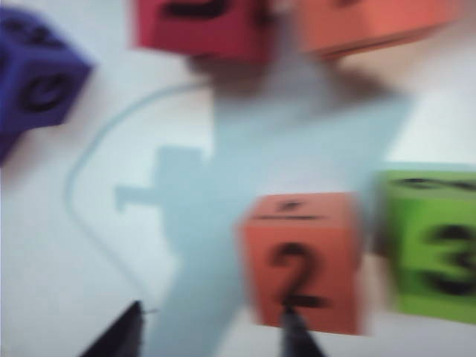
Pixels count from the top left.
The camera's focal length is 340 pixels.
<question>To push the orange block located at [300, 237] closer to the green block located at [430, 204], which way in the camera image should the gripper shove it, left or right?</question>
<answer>right</answer>
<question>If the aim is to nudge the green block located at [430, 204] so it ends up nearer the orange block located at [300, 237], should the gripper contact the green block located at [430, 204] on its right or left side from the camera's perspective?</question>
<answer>right</answer>
